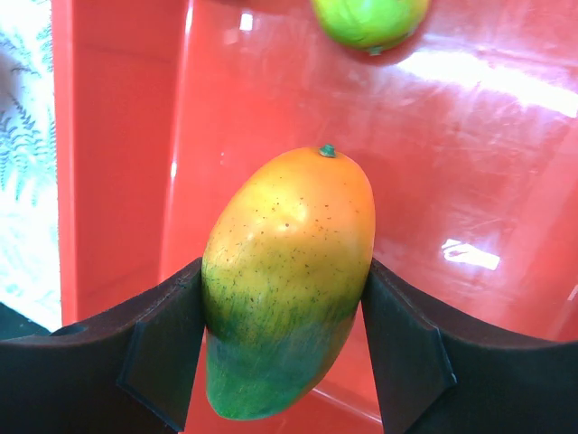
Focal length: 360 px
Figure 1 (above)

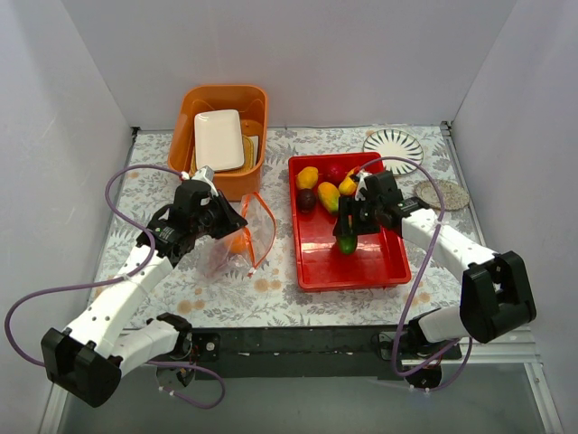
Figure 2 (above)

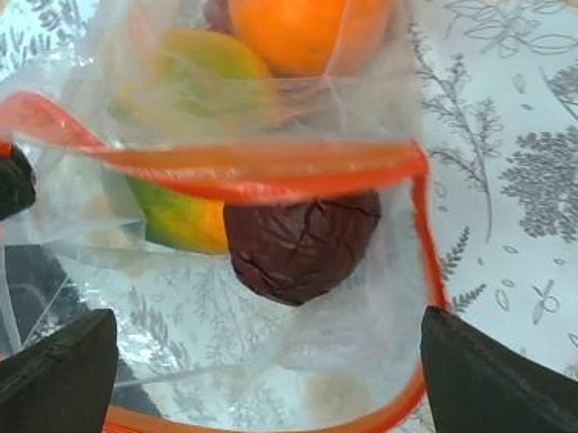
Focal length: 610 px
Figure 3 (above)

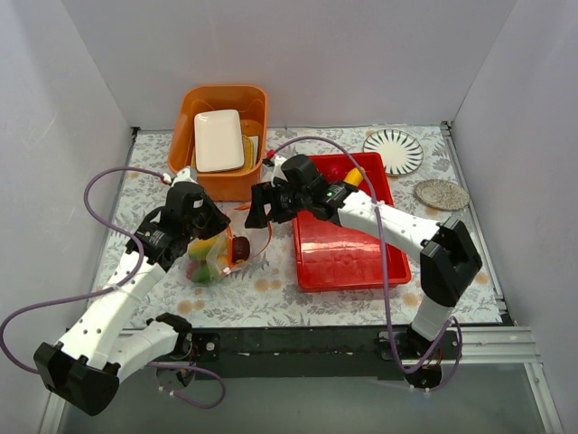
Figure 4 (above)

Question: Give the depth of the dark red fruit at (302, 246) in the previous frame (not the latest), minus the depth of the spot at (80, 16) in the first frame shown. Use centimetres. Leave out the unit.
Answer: 8

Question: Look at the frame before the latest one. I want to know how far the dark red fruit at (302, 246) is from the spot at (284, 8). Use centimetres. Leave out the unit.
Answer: 10

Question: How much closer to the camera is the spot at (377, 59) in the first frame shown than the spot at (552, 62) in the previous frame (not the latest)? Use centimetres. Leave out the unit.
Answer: 8

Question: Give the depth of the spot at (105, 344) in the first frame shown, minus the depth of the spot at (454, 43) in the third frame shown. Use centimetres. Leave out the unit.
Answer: -23

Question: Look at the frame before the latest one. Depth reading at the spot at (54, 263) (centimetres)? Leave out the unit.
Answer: 45

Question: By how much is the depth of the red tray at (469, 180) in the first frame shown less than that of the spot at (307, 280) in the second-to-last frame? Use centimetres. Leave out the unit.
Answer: 6

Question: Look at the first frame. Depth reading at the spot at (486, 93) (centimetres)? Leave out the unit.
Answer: 17

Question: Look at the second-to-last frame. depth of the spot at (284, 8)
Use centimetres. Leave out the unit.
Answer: 26

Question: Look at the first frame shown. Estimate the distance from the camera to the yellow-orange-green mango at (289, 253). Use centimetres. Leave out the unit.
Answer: 11

